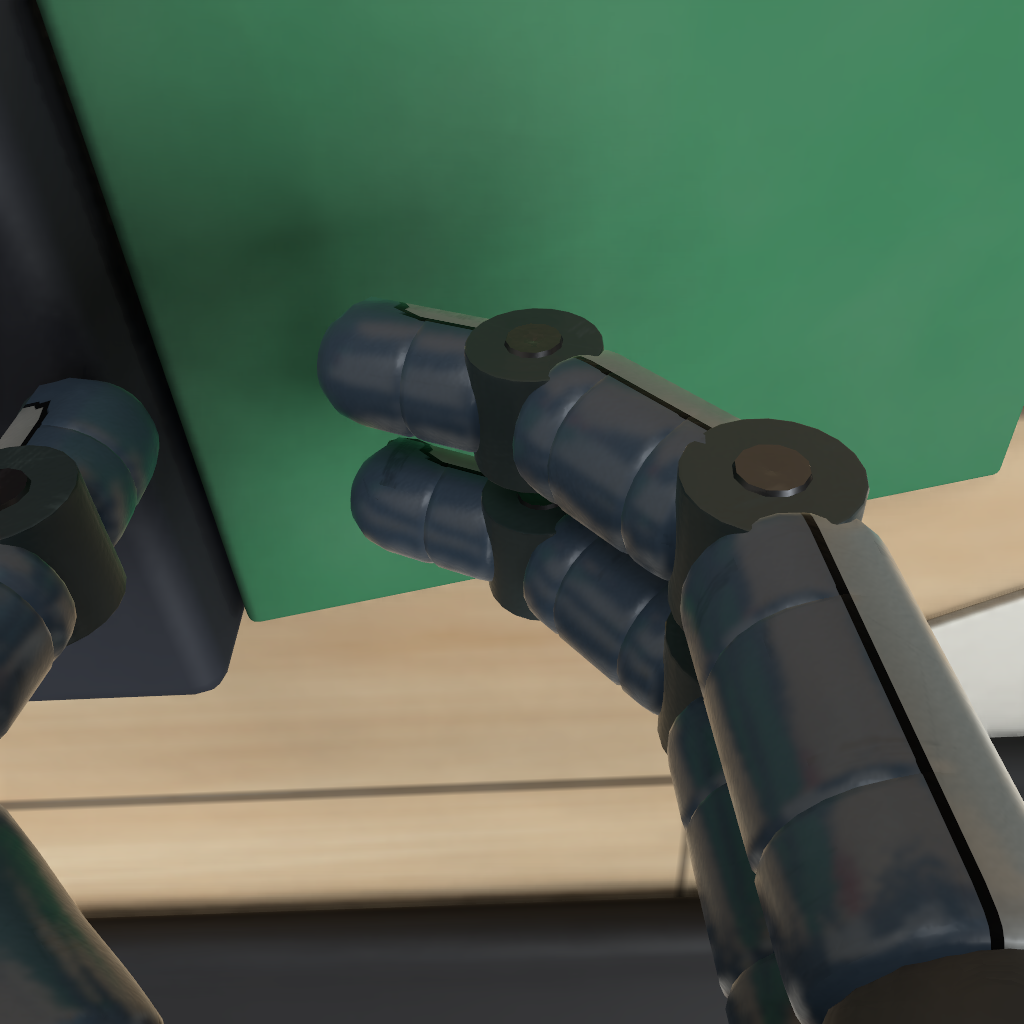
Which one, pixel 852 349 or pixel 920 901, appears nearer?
pixel 920 901

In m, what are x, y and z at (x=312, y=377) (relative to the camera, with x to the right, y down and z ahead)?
(-0.028, -0.019, 0.134)

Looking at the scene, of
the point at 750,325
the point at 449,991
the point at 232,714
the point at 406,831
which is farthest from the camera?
the point at 449,991

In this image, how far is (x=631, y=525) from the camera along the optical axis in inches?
3.21

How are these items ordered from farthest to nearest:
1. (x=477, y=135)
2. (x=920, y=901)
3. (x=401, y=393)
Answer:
(x=477, y=135), (x=401, y=393), (x=920, y=901)

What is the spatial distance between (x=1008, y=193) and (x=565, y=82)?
71mm

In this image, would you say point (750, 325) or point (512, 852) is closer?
point (750, 325)

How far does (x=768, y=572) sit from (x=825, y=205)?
86mm

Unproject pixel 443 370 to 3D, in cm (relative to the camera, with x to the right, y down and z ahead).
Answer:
(-0.7, -1.4, 9.4)

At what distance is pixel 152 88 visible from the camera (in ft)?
0.35

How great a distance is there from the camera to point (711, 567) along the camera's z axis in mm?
72

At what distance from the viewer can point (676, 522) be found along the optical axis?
0.08 meters

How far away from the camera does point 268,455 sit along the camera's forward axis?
14.1 centimetres

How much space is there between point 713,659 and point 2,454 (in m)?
0.07

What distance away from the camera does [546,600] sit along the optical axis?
0.10 m

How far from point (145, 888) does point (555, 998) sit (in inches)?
5.30

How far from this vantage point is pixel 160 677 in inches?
5.99

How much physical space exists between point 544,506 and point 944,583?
0.14 metres

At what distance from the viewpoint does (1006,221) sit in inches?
5.66

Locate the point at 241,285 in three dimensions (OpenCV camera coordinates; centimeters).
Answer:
(-3.4, -2.9, 12.3)

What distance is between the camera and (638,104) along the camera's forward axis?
0.393ft

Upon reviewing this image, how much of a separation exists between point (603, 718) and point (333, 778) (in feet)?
0.25

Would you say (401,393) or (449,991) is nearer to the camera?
(401,393)
